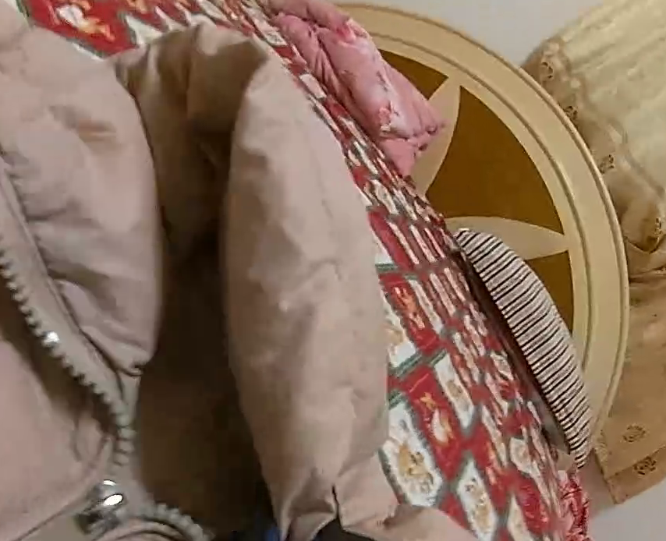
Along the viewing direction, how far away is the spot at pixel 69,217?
9.7 centimeters.
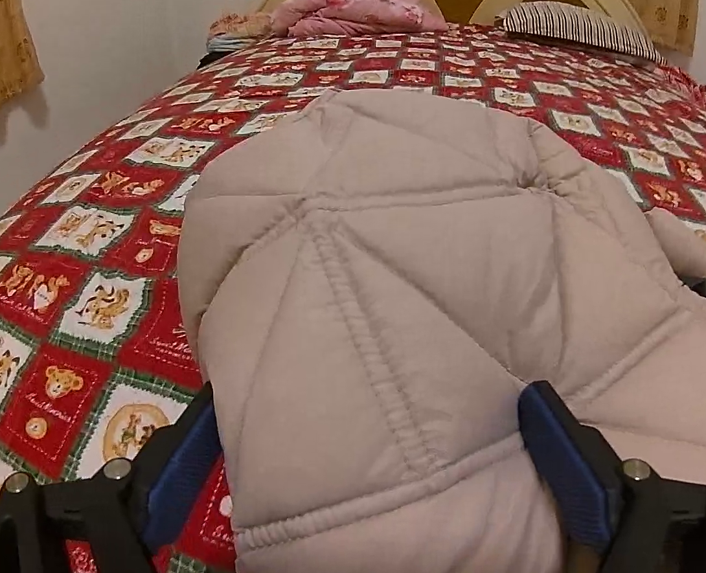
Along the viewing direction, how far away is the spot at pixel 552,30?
102.8 centimeters.
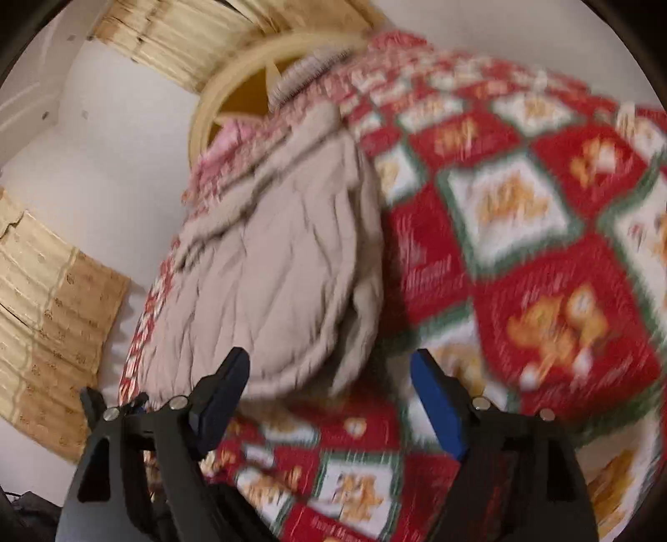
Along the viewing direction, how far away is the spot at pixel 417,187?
17.7 centimeters.
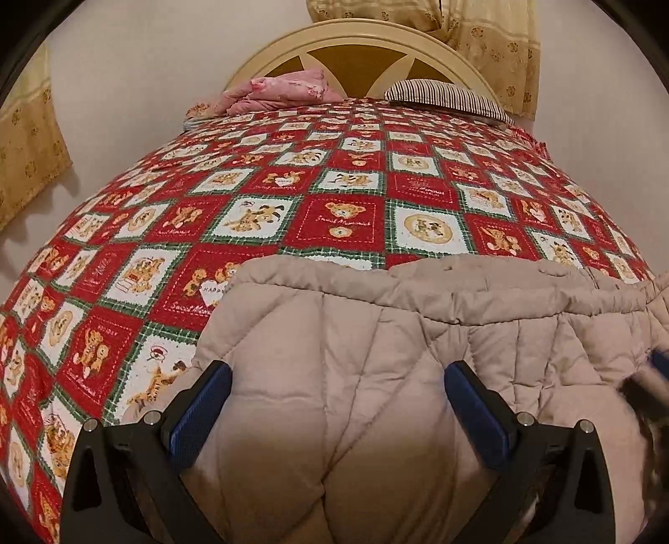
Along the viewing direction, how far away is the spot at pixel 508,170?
41.1 centimeters.
